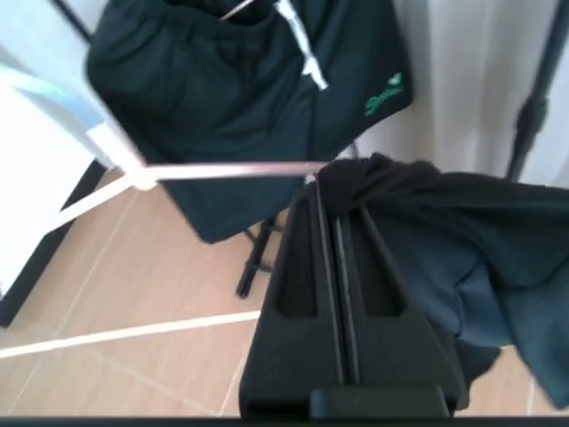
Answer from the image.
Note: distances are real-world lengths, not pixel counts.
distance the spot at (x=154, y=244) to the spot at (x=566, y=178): 141.1 centimeters
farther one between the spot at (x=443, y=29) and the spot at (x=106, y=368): the spot at (x=106, y=368)
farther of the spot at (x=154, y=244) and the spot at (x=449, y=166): the spot at (x=154, y=244)
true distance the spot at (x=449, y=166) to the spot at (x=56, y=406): 150.2 centimeters
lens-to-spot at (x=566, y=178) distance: 89.7 centimeters
